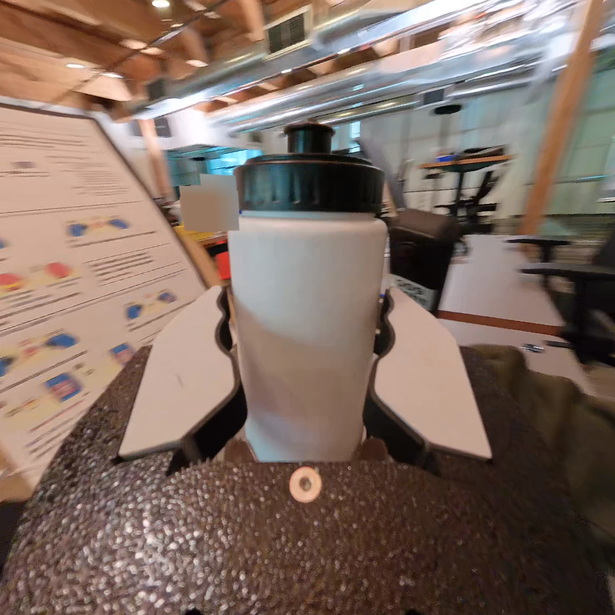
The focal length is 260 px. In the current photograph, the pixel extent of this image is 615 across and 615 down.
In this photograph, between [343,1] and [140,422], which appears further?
[343,1]

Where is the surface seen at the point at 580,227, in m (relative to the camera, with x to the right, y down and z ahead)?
(4.797, -1.404, 4.533)

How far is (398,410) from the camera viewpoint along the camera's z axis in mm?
67

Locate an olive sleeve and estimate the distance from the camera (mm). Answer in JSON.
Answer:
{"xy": [549, 416], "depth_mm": 243}

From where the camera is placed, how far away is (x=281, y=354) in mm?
113

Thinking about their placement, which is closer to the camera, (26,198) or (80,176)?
(26,198)

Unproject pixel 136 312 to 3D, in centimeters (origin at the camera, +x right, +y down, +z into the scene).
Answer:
(-23.6, 0.6, 35.7)

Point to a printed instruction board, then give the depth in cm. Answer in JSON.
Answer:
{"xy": [76, 282], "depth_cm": 31.8}

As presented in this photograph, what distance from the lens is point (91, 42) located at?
396.4 cm

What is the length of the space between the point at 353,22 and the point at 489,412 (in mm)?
4183

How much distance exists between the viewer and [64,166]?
361 mm

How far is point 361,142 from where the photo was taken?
3.691 ft

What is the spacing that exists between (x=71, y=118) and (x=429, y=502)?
61.9 centimetres

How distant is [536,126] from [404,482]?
7.213 metres

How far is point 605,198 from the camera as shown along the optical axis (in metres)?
1.337

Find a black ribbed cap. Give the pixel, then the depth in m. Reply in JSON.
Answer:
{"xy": [311, 186], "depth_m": 0.091}

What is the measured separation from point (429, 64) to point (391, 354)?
6.303 meters

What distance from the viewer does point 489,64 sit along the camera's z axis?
4.385 m

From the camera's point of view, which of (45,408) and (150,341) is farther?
(150,341)

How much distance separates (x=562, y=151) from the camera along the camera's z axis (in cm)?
280.1
